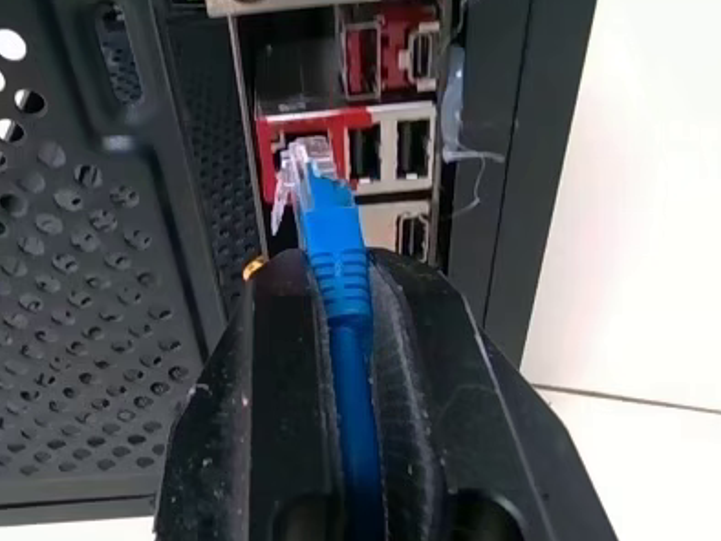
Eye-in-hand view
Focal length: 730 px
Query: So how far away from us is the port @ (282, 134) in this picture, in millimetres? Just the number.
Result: 129
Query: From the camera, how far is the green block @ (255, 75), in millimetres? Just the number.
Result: No green block in view
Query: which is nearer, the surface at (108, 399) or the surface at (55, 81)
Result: surface at (55, 81)
